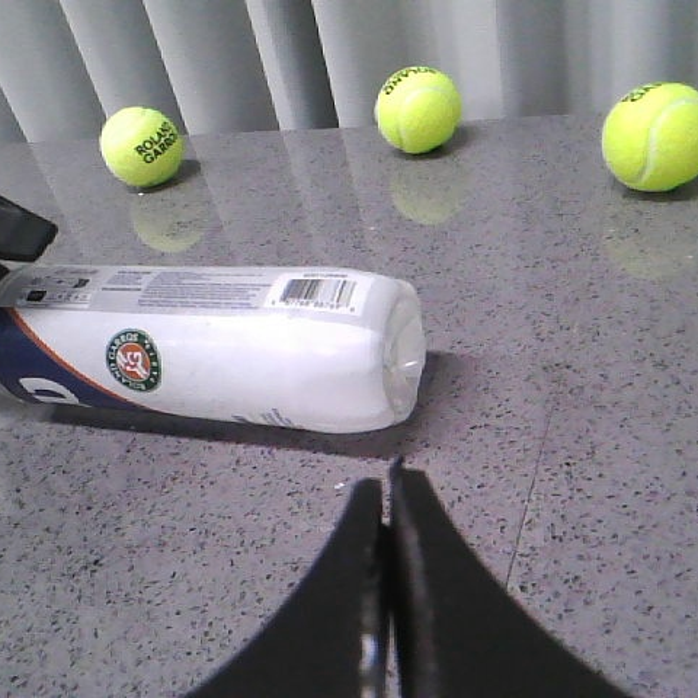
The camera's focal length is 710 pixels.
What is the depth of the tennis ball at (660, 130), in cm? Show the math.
Real span ≈ 6.3 cm
Opposite edges: (660, 83), (660, 191)
Span in the image = 191 − 83 = 108 px
Distance from the camera = focal length × real span ÷ span in the image = 710 × 6.3 ÷ 108 = 41.4 cm
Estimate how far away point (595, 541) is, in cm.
26.0
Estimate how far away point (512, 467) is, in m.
0.296
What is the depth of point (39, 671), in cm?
26.1
